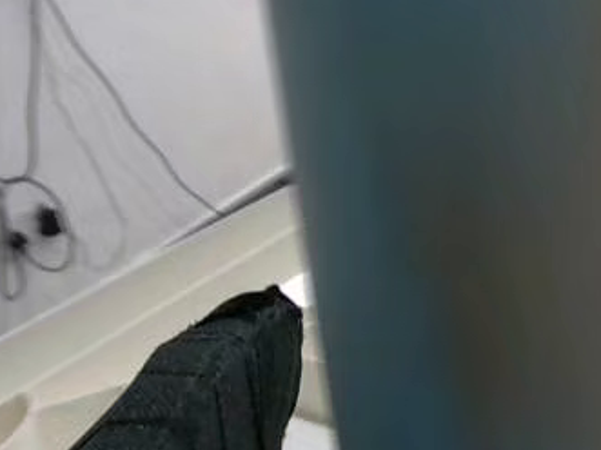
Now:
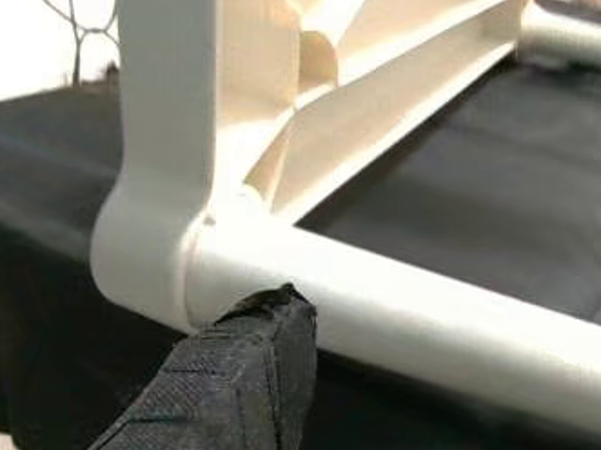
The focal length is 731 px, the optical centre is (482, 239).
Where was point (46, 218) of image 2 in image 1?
out of view
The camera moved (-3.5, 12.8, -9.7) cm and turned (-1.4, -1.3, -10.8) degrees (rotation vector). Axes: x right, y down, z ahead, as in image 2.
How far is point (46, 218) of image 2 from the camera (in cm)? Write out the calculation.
Same point in image 1: out of view, so can't triangulate
Depth by eye ≈ 31.2 cm
